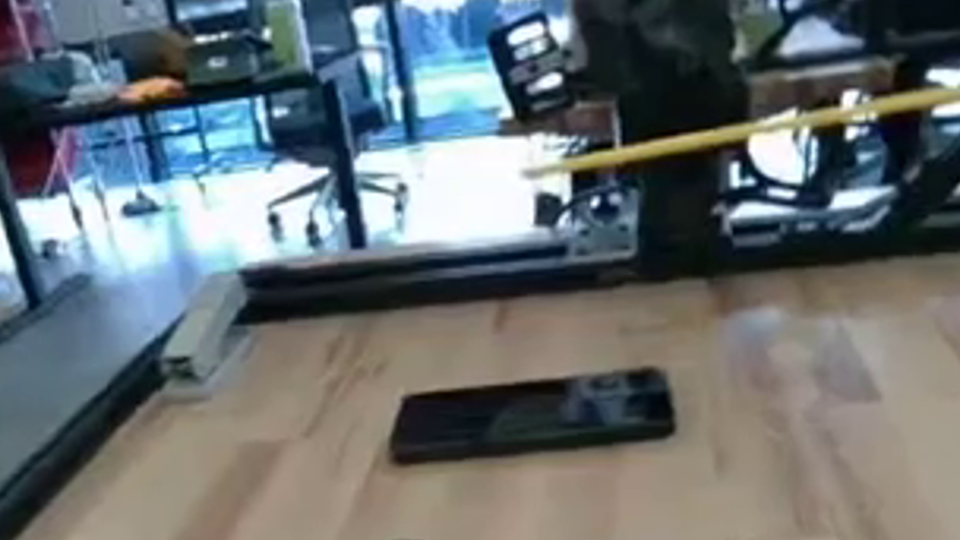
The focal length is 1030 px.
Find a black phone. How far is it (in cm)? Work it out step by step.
Location: (582, 412)
Edge pixels: (393, 432), (669, 402)
Size in pixels = √((669 − 393)² + (432 − 402)²) = 278 px
Real size ≈ 14.8 cm
Depth = focal length × real size / size in pixels = 1030 × 14.8 / 278 = 54.8 cm
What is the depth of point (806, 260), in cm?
70.2
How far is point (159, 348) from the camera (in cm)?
72.2
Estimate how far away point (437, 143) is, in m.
4.697
